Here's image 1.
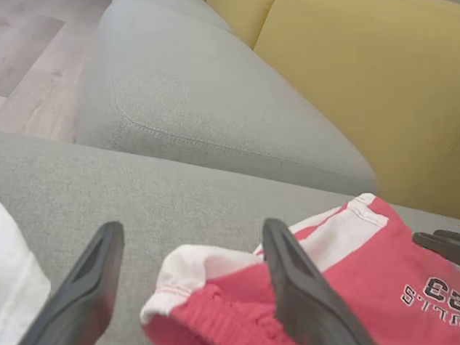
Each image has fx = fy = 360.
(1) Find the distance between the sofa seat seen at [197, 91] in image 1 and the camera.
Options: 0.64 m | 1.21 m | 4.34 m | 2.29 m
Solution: 0.64 m
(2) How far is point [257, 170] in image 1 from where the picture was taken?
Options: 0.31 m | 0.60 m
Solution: 0.60 m
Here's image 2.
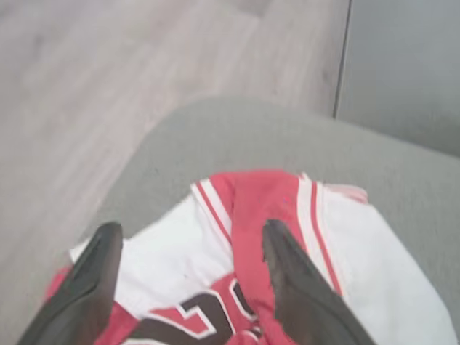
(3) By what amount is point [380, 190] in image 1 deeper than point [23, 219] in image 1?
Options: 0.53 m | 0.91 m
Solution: 0.53 m
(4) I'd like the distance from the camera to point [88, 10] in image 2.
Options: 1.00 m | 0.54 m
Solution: 1.00 m
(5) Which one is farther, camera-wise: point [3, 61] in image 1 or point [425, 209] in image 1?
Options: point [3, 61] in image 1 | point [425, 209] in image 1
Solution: point [3, 61] in image 1
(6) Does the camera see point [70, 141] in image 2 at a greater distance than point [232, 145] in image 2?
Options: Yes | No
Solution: Yes
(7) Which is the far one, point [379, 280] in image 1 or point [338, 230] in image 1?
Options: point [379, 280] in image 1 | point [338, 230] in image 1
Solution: point [338, 230] in image 1
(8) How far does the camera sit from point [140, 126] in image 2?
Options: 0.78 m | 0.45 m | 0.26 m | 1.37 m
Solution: 0.78 m
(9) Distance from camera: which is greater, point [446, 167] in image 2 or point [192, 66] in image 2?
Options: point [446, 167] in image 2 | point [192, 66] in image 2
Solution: point [192, 66] in image 2
